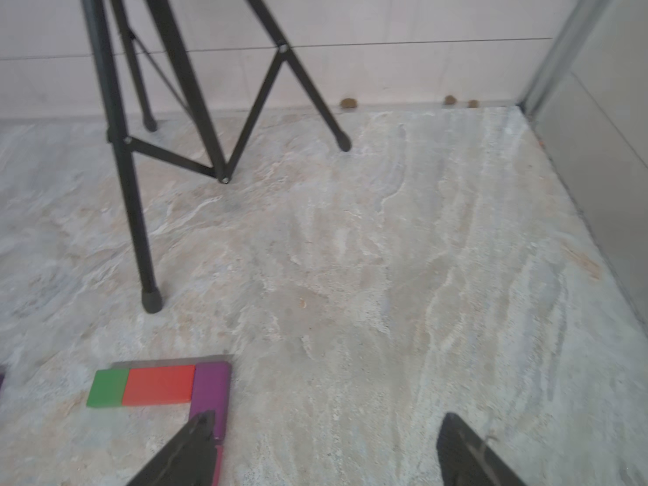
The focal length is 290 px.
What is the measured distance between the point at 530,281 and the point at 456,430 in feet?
1.002

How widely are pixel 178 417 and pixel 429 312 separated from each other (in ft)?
0.830

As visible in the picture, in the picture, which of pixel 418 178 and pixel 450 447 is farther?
pixel 418 178

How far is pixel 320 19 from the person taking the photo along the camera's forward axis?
417mm

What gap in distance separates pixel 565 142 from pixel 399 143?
8.88 inches

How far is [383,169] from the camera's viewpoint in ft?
1.353

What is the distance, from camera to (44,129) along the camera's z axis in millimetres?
471

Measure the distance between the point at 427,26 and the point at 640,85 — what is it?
25.3 centimetres

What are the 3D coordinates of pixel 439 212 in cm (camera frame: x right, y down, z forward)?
(14.5, -3.4, 37.0)

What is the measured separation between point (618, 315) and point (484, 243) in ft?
0.461

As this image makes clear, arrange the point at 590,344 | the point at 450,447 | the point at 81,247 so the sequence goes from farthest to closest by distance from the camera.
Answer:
the point at 81,247, the point at 590,344, the point at 450,447

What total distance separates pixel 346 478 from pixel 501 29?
550 millimetres

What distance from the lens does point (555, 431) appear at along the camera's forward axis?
24.5 centimetres

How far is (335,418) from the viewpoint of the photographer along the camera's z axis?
25.3 cm

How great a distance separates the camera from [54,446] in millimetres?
245

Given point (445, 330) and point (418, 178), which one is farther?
point (418, 178)

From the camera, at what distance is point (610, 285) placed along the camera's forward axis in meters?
0.314

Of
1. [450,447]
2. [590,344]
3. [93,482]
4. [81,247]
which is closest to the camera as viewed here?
[450,447]

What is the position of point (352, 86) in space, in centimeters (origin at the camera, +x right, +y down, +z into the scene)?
(4.5, -23.4, 48.4)

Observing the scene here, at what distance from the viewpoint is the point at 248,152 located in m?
0.438

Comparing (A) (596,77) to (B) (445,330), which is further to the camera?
(A) (596,77)

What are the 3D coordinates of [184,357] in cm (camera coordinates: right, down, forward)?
(-13.5, 10.4, 28.3)

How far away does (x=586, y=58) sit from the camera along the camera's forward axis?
38.9 cm
